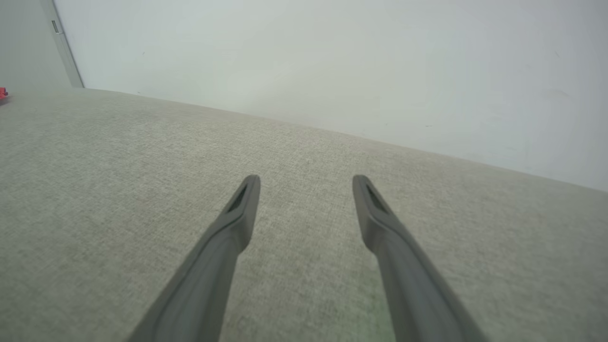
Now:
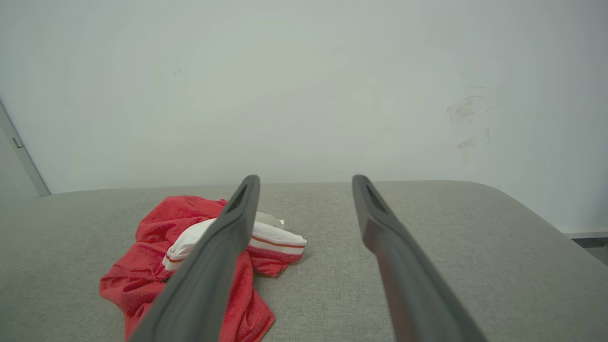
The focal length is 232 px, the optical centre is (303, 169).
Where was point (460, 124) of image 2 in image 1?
out of view
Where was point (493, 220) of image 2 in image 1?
out of view
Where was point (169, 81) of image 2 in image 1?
out of view
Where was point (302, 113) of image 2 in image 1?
[420, 34]
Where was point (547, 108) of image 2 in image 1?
out of view
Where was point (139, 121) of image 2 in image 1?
[186, 14]
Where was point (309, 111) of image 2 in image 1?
[434, 33]
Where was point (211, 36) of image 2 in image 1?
out of view
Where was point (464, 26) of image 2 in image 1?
out of view
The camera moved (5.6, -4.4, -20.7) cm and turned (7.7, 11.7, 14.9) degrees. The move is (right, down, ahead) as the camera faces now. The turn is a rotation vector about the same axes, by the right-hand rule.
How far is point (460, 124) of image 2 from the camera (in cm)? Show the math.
Match in image 1: out of view, so can't triangulate
Depth by eye ≈ 60.0 cm
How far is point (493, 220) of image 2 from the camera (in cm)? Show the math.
Match in image 1: out of view, so can't triangulate
Depth by eye ≈ 34.9 cm
